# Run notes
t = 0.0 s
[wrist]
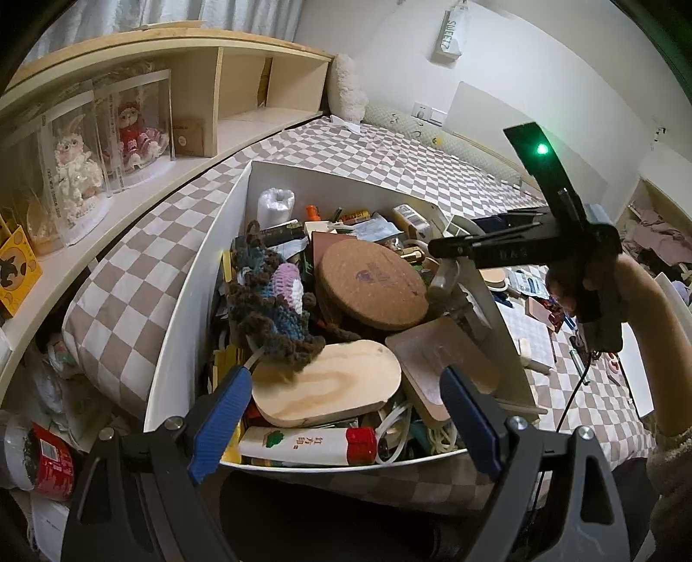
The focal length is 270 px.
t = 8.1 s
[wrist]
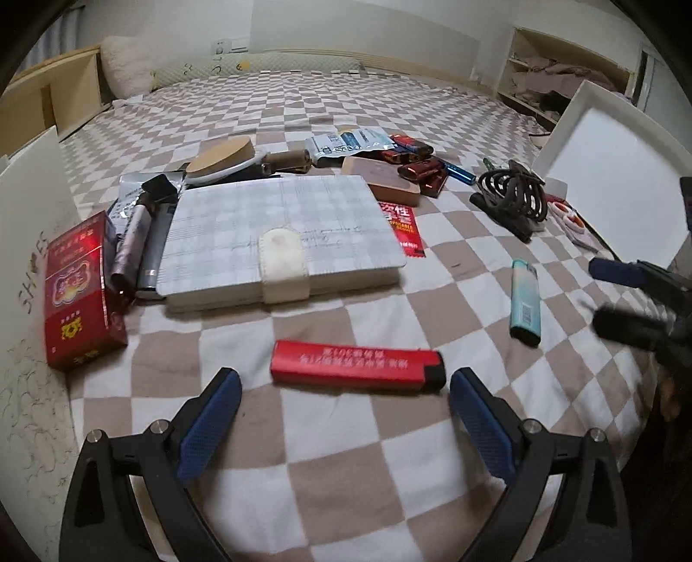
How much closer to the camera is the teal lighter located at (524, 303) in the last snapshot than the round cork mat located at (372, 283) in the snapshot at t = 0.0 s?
5.7 cm
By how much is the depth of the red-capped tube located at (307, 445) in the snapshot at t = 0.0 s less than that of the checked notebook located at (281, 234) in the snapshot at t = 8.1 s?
2.6 cm
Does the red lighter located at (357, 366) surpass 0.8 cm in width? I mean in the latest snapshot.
yes
